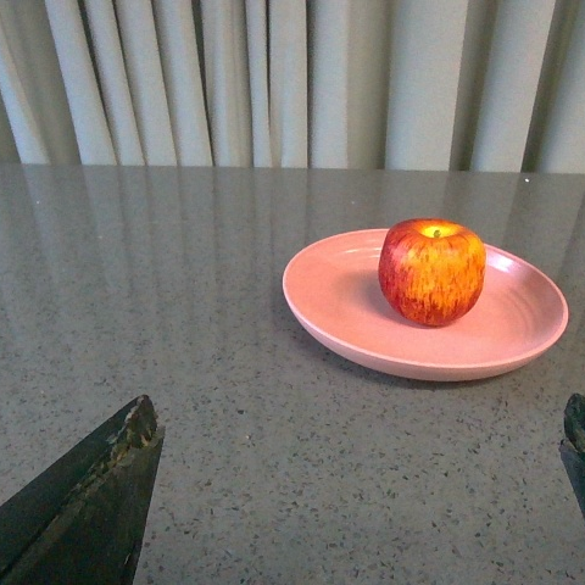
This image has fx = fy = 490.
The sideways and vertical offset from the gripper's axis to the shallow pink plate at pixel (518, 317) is 139mm right and 112mm down.
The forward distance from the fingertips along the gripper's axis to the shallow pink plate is 211mm.
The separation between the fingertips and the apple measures 218mm.
